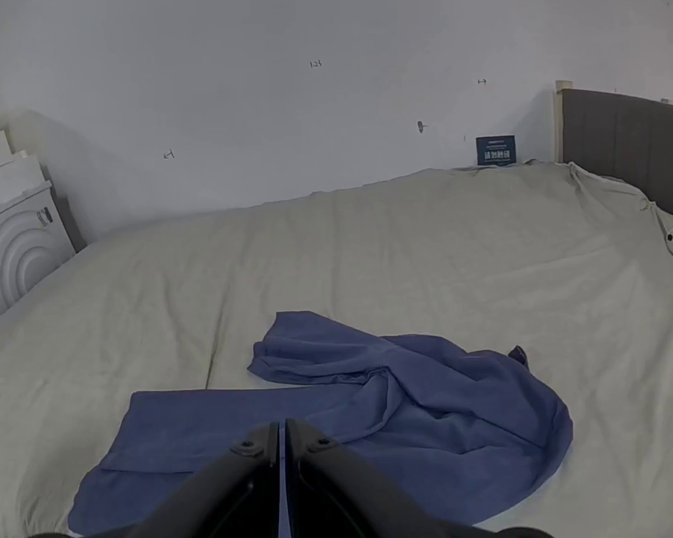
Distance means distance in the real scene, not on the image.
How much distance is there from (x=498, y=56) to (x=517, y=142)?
34.7 centimetres

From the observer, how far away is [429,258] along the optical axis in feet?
2.053

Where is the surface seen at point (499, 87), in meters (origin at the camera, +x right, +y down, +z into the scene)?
(0.652, -0.695, 1.072)

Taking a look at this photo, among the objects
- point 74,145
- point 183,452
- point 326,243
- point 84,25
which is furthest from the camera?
point 74,145

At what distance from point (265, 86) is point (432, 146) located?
25.83 inches

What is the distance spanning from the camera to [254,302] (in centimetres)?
57.2

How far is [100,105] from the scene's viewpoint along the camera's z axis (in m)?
1.030

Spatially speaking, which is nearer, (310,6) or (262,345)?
(262,345)

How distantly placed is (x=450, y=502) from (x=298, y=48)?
4.170 feet

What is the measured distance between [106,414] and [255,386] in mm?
233

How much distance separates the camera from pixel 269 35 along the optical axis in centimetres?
97.8

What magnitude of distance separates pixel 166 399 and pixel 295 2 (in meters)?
1.256

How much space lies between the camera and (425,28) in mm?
978

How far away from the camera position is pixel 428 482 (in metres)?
0.249

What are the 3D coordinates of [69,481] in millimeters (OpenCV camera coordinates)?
(-325, 271, 260)

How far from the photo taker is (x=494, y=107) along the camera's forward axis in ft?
3.641

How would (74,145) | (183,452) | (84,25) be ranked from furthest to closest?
(74,145) → (84,25) → (183,452)

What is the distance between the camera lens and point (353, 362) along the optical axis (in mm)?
387

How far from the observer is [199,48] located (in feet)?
3.205

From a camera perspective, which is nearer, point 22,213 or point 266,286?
point 266,286

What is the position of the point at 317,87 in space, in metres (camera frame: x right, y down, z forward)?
(-0.050, -0.654, 1.078)

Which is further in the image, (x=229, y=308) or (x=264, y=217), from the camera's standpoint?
(x=264, y=217)

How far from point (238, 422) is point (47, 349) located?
0.522m
